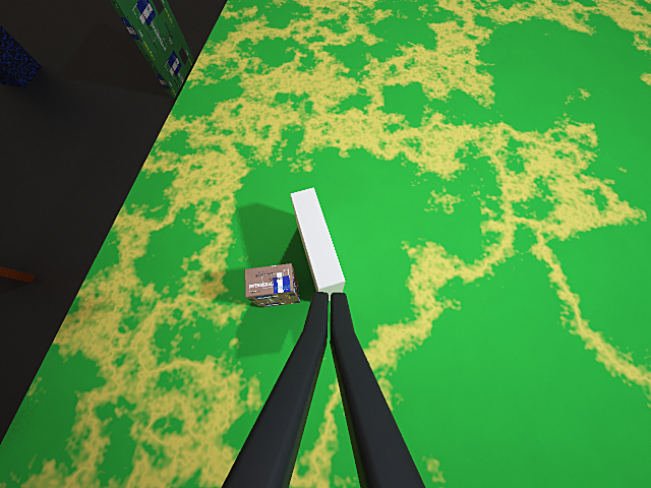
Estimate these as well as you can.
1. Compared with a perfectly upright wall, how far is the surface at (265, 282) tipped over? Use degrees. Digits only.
90
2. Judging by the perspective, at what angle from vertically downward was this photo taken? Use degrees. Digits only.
21
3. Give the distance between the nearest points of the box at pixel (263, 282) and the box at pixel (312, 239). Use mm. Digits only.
20
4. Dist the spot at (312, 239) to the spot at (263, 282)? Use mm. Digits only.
71
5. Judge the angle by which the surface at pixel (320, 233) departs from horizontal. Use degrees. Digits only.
0
